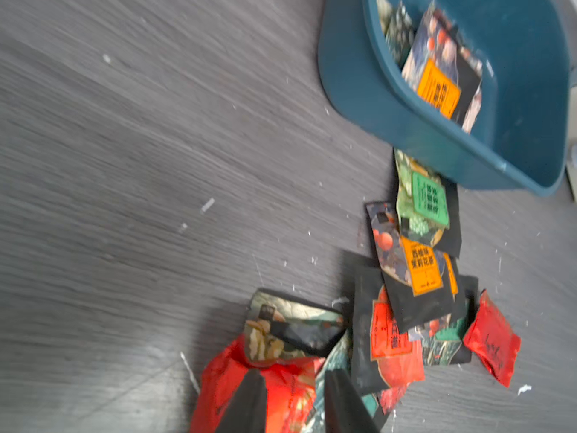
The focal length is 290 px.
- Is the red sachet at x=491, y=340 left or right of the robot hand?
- It's right for the red sachet at x=491, y=340.
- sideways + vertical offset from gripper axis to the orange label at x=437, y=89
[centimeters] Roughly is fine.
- The alignment correction needed for the orange label at x=437, y=89 in gripper coordinates is 11 centimeters right and 8 centimeters up.
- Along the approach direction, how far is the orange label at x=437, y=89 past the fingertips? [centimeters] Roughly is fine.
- Close to 17 centimeters.
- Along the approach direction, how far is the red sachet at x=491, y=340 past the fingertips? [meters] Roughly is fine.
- The red sachet at x=491, y=340: 0.14 meters.
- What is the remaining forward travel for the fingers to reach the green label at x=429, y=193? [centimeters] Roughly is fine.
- About 17 centimeters.
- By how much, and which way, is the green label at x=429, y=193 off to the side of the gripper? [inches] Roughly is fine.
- Maybe 5 inches right.
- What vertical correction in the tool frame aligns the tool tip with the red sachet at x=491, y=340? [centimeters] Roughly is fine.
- The TCP, moving up or down in the gripper frame to center on the red sachet at x=491, y=340, needs to go 13 centimeters down.
